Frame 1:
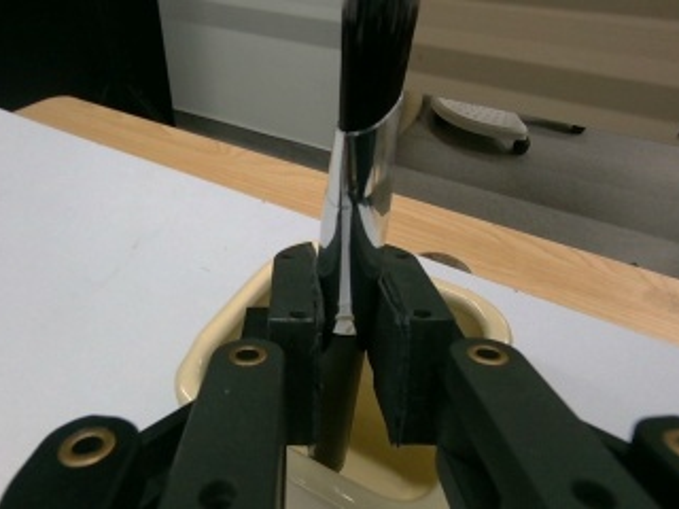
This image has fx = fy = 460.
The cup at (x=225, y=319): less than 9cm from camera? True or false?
False
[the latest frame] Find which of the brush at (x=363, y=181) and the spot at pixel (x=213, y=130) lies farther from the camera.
spot at pixel (x=213, y=130)
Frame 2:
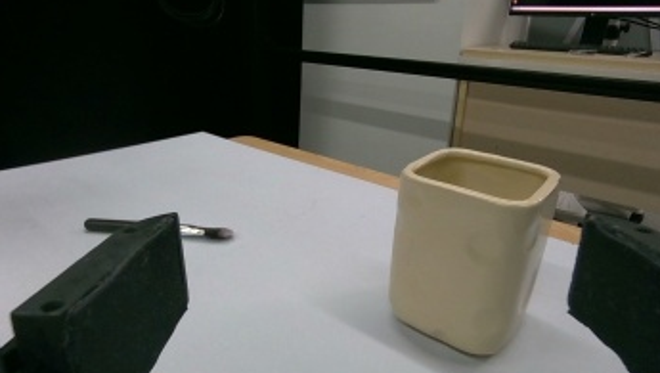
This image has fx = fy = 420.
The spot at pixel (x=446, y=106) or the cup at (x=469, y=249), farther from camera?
spot at pixel (x=446, y=106)
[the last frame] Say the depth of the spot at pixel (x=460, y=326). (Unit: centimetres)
24
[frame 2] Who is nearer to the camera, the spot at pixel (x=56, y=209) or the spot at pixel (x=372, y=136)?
spot at pixel (x=56, y=209)
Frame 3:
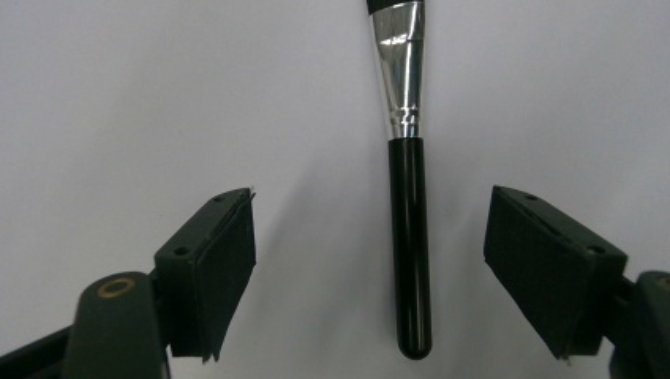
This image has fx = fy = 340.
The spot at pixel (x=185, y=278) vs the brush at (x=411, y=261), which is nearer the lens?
spot at pixel (x=185, y=278)
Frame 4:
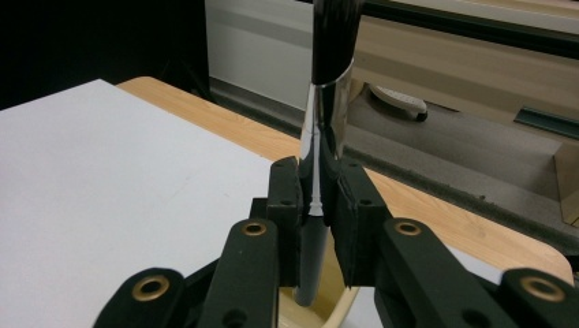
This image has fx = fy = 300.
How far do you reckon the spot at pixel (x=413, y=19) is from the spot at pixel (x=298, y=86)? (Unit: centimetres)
78
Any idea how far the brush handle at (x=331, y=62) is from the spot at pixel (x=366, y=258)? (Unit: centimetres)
5
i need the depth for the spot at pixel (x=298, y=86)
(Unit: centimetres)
158
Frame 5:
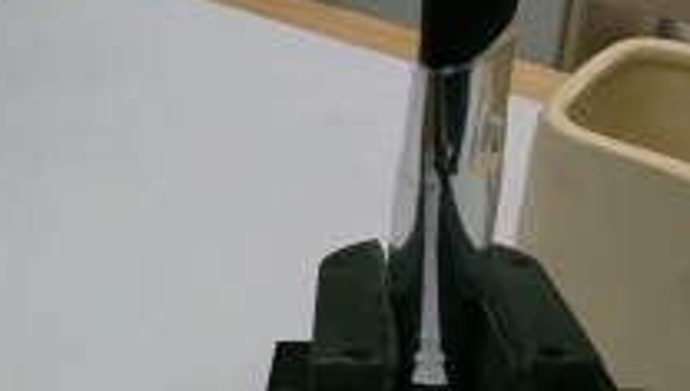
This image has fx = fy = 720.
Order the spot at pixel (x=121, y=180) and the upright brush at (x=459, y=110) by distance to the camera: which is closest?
upright brush at (x=459, y=110)
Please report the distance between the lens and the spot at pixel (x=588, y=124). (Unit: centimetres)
23
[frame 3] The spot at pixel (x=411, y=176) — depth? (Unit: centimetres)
11
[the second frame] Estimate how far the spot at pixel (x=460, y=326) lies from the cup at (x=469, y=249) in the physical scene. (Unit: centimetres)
5
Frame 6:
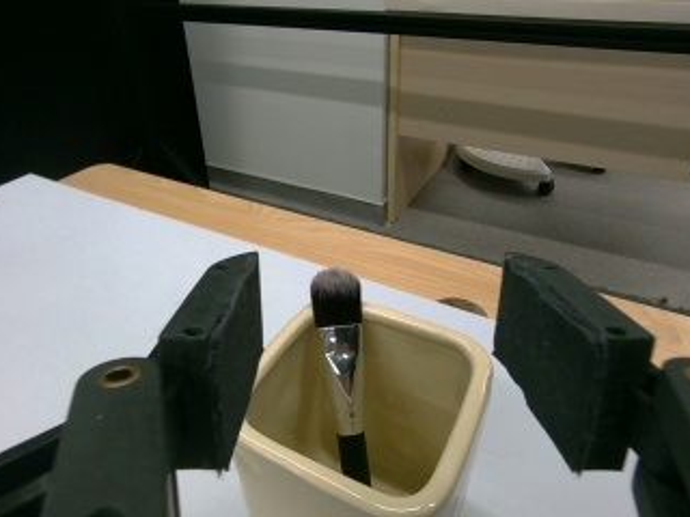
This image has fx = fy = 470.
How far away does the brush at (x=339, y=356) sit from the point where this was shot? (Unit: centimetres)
19
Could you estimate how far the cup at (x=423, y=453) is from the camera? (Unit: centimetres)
22
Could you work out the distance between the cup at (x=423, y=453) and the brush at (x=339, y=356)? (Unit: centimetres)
8
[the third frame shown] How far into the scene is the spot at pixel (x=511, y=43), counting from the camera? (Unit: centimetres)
12
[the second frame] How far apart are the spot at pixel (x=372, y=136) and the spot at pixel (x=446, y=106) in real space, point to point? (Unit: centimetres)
36
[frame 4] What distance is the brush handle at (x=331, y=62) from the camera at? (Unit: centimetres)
7
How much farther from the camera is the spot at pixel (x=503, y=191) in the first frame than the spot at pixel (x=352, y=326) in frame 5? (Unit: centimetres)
149
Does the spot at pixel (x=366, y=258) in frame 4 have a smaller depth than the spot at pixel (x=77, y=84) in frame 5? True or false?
True
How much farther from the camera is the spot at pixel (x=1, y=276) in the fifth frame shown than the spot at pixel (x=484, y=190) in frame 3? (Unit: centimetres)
19
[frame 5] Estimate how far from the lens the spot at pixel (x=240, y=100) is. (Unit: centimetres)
45
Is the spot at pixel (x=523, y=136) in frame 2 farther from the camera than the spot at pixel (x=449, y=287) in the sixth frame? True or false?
True
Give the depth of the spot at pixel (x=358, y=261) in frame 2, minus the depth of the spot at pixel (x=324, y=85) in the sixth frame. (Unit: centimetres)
-112
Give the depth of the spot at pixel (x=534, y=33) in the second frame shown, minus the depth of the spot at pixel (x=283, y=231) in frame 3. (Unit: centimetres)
180
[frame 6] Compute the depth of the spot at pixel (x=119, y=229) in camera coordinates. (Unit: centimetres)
47
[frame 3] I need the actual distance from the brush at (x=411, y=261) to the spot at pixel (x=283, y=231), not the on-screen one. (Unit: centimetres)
5
